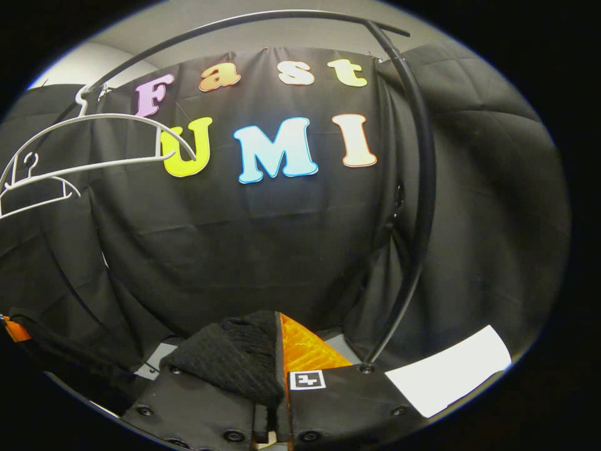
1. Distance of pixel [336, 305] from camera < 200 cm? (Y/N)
Y.
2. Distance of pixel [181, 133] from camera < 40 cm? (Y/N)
N.
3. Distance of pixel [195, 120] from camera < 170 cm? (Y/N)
Y.
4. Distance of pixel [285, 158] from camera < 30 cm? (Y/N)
N.
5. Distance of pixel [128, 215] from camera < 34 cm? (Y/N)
N.
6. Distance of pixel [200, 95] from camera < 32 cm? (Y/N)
N.
